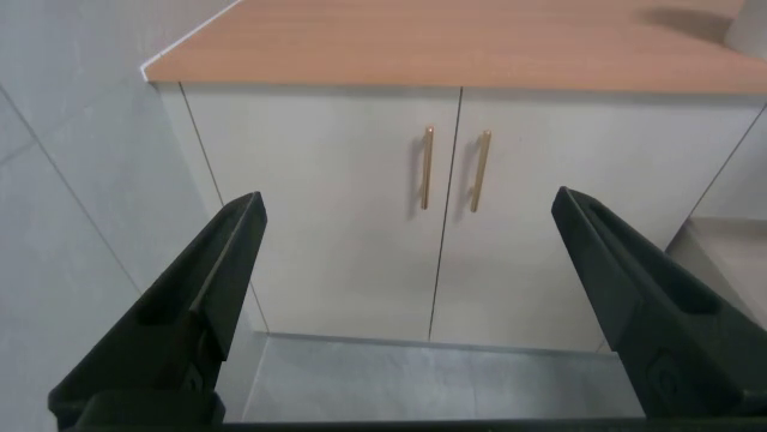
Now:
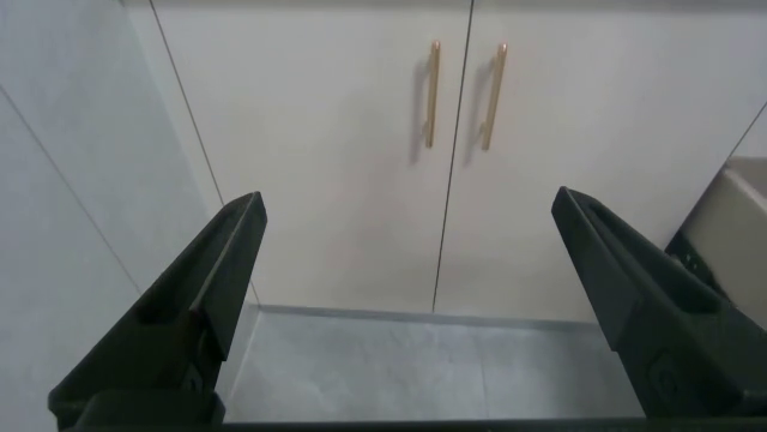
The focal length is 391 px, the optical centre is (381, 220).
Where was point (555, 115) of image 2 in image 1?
[535, 182]
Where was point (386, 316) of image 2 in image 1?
[386, 340]
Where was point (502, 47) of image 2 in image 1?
[487, 133]
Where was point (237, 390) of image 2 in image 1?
[249, 409]
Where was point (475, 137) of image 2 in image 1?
[465, 197]
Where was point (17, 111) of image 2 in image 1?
[76, 202]
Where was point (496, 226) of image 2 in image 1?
[486, 269]
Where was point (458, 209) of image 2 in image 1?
[451, 255]
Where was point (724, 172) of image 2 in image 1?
[687, 229]
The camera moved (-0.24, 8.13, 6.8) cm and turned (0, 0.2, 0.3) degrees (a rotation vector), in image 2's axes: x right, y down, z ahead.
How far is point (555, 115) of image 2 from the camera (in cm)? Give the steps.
Match in image 1: (535, 182)
Lens distortion: small
Without the rotation = (535, 182) rotated by (0, -0.2, -0.3) degrees = (533, 181)
Parallax in y = 181 - 115 = 66 px
Pixels from centre = 181 - 220 = -39 px
Depth = (focal length * move down - pixels from centre * move ahead) / parallax = (391 * 8.13 - (-39) * 6.8) / 66 = (3178.83 - (-265.2)) / 66 = 3444.03 / 66 = 52.2 cm
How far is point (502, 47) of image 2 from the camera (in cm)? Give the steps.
Match in image 1: (487, 133)
Lens distortion: small
Without the rotation = (487, 133) rotated by (0, -0.2, -0.3) degrees = (485, 133)
Parallax in y = 133 - 47 = 86 px
Pixels from centre = 133 - 220 = -87 px
Depth = (focal length * move down - pixels from centre * move ahead) / parallax = (391 * 8.13 - (-87) * 6.8) / 86 = (3178.83 - (-591.6)) / 86 = 3770.43 / 86 = 43.8 cm
